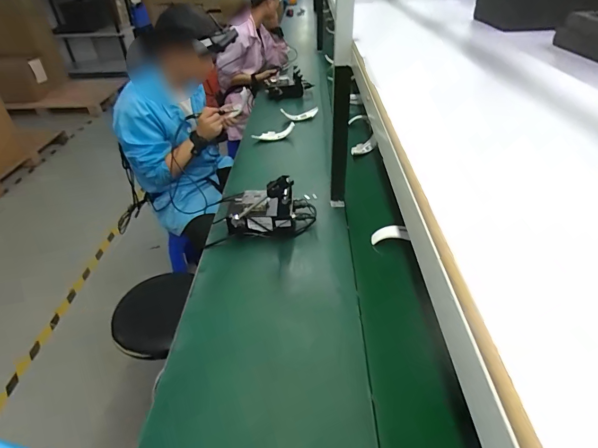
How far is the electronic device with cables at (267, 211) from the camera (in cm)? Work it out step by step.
Endpoints: (215, 222), (315, 208)
Physical size ≈ 27.0 cm
Apparent size = √((315 − 215)² + (222 − 208)²) = 101 px
Focal length ≈ 360 px
Distance = focal length × physical size ÷ apparent size = 360 × 27.0 ÷ 101 = 96.2 cm
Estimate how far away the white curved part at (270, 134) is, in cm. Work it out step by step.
Endpoints: (252, 138), (294, 124)
Physical size ≈ 18.4 cm
Apparent size = √((294 − 252)² + (138 − 124)²) = 44 px
Distance = focal length × physical size ÷ apparent size = 360 × 18.4 ÷ 44 = 150.5 cm
